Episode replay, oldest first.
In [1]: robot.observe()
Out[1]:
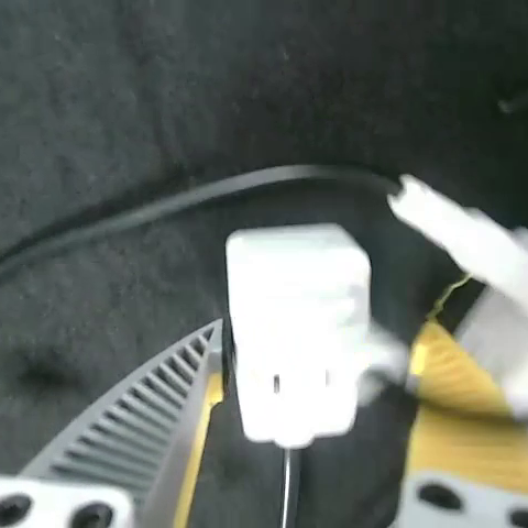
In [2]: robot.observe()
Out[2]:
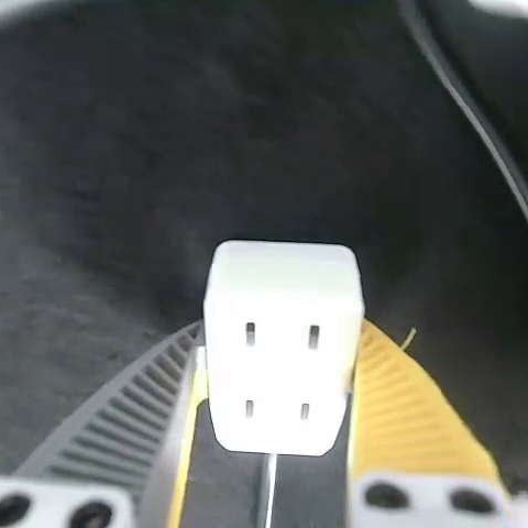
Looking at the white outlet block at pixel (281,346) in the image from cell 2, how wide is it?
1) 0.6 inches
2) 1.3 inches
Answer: 2
